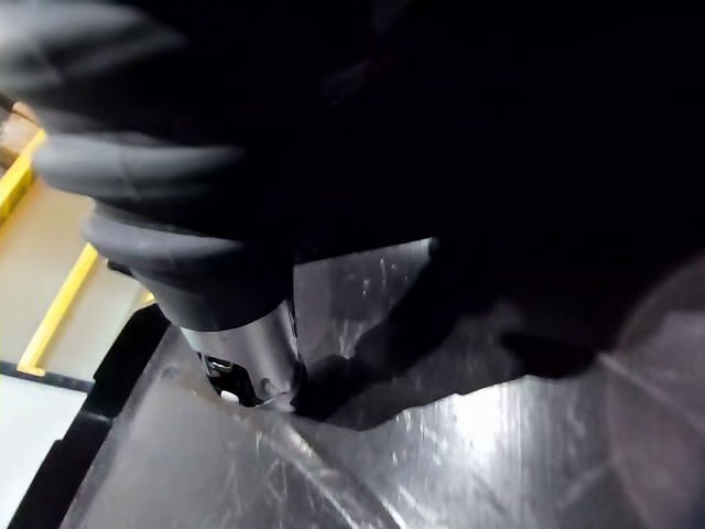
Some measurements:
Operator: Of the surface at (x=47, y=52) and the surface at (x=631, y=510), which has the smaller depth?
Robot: It's the surface at (x=47, y=52).
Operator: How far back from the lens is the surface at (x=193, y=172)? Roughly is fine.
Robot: Roughly 0.04 m from the viewpoint.
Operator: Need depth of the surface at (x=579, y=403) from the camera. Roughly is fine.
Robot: Maybe 0.08 m.
